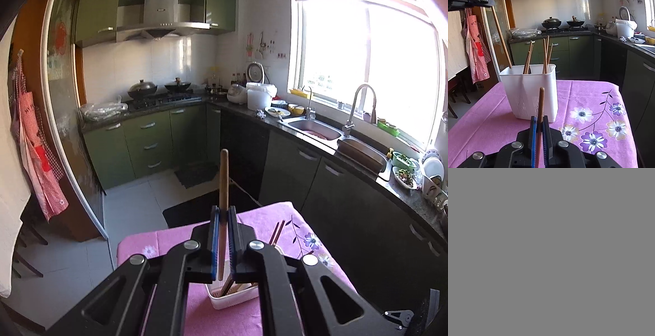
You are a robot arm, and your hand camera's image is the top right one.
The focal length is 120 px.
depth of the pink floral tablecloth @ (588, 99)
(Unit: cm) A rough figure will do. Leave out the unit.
43
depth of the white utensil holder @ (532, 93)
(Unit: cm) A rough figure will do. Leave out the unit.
31
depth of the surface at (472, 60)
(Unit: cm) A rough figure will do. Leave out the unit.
114
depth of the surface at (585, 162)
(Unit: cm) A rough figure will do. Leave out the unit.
7
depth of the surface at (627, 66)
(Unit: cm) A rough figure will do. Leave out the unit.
95
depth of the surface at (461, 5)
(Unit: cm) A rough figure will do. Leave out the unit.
18
